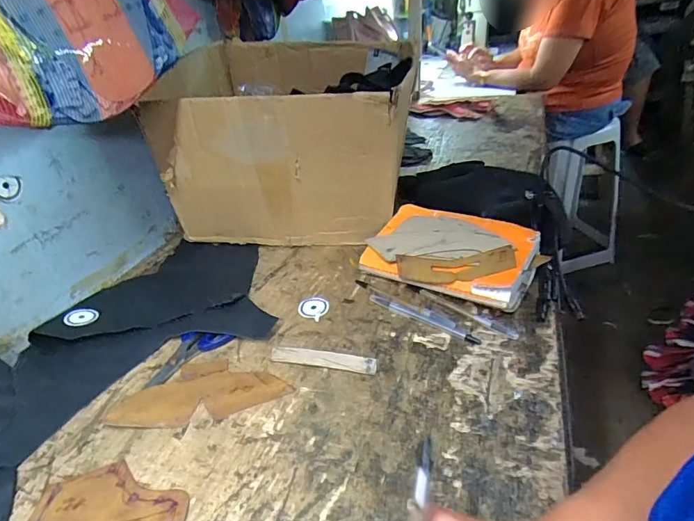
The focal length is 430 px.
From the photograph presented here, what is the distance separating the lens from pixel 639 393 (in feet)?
4.006

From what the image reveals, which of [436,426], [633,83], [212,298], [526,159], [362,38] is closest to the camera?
[436,426]

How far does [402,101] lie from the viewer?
54.1 cm

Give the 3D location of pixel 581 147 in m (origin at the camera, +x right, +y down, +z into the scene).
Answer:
(0.796, -0.385, 1.482)

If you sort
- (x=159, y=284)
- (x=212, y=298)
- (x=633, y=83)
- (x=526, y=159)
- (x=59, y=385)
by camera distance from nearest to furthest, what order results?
(x=59, y=385) < (x=212, y=298) < (x=159, y=284) < (x=526, y=159) < (x=633, y=83)

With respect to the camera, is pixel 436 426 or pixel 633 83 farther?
pixel 633 83

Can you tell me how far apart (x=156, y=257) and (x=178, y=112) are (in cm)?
25.7

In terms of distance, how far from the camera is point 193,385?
0.457 meters

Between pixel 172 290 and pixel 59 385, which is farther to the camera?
pixel 172 290

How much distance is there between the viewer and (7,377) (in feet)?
1.535

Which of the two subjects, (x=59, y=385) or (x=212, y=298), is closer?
(x=59, y=385)

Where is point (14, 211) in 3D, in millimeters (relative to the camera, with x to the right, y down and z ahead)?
(-415, -62, 517)

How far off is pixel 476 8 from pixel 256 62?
1.048 m

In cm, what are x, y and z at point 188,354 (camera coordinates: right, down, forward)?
(-18.7, 11.1, 49.7)

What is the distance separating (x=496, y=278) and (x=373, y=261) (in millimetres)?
157

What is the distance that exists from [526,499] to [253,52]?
82.5cm

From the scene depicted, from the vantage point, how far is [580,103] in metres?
1.357

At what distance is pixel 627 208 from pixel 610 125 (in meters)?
0.563

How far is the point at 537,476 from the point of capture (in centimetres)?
34.8

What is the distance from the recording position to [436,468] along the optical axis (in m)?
0.361

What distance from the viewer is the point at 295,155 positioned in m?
0.577

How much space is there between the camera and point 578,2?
1133mm

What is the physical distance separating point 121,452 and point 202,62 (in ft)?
2.356
